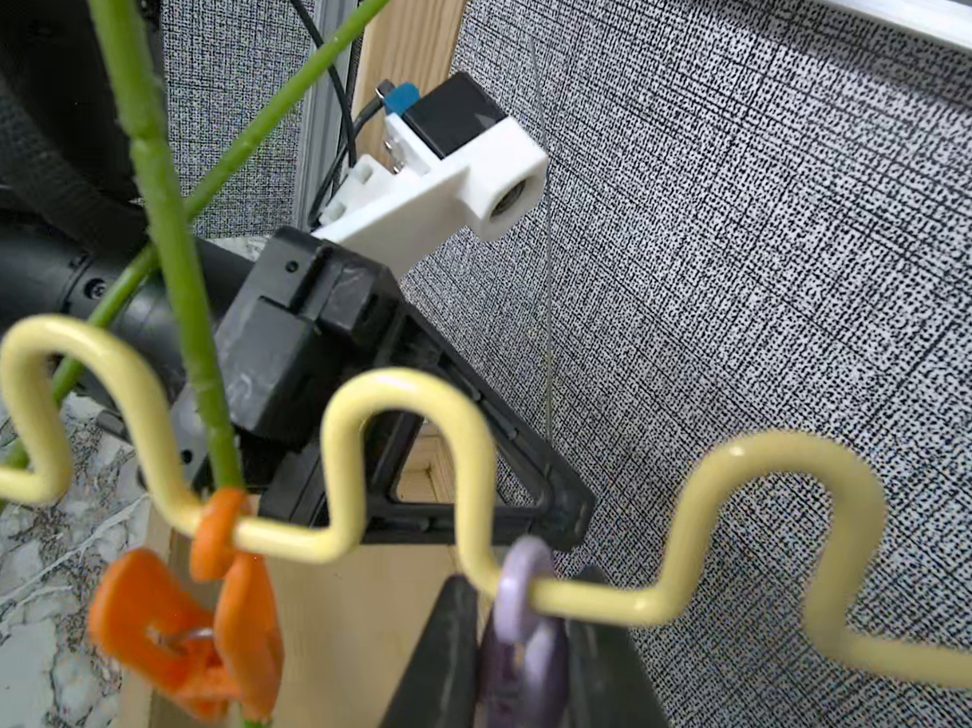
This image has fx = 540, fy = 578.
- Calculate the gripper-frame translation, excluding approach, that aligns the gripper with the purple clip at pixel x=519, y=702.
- Left 0.1 centimeters, down 0.0 centimeters
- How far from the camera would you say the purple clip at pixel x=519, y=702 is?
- 8.3 centimeters
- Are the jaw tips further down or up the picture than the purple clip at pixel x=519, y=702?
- Up
